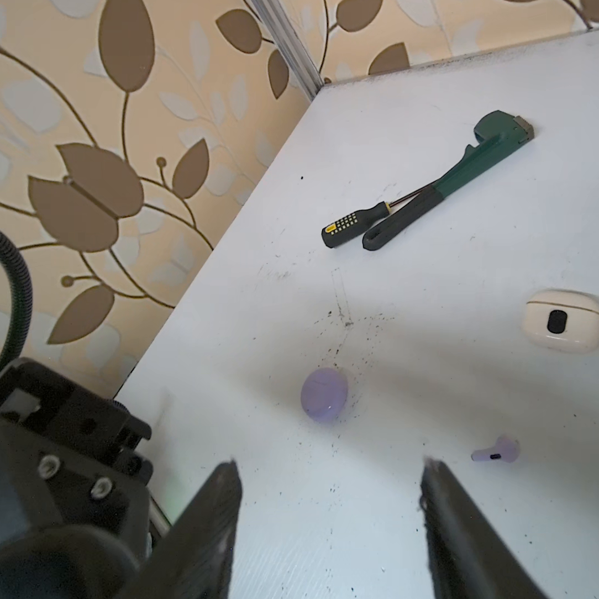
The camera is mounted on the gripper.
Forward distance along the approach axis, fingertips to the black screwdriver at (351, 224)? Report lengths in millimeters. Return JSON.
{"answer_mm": 384}
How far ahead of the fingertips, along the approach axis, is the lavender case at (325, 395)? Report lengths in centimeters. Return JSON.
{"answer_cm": 21.2}
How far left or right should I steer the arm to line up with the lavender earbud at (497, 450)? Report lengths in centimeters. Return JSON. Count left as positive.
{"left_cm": -12.8}
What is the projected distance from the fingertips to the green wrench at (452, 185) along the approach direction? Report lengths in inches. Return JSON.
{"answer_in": 14.5}
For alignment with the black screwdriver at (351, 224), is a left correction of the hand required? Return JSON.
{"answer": false}
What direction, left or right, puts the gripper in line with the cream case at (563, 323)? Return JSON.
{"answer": "right"}
